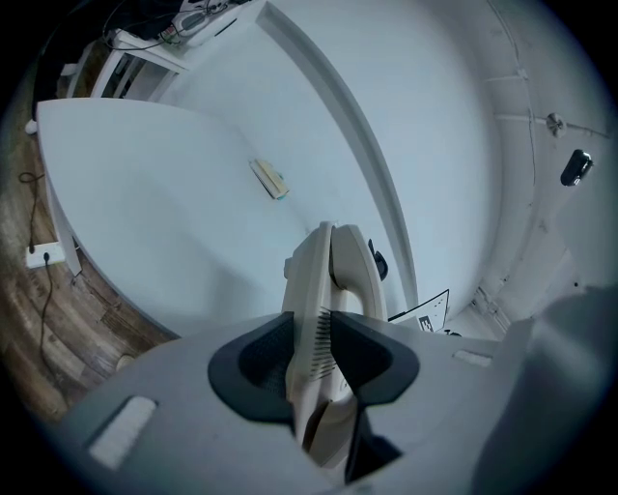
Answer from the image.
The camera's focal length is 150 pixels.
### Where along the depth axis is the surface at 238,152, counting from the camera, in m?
0.606

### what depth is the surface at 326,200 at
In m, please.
1.129

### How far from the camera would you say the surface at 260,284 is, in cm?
34.4

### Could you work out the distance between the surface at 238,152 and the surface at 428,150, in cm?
135.8

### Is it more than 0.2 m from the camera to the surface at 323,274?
no

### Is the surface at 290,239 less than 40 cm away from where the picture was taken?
no

